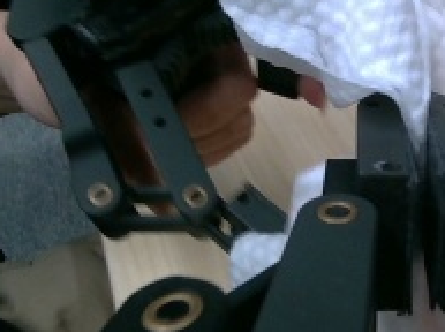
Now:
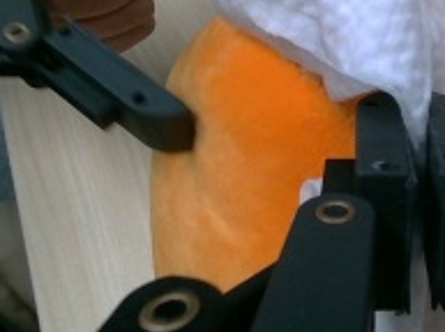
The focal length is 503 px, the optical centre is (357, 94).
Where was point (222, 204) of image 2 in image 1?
hidden
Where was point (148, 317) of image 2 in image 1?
on the gripper
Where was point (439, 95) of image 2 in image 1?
moved
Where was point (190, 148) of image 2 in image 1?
hidden
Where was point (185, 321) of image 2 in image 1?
on the gripper
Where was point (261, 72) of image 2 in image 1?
hidden
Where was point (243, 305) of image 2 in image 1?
on the gripper
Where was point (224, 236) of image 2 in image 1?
out of view
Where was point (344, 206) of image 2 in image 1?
on the gripper
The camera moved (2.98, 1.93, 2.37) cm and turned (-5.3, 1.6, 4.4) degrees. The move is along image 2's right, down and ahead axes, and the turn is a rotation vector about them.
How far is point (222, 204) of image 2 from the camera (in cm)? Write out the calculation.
Same point in image 1: hidden, so can't triangulate
Depth by eye ~ 10.0 cm
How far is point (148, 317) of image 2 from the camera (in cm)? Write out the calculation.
Same point in image 1: it moves with the camera, so can't triangulate
Depth by eye ~ 5.3 cm
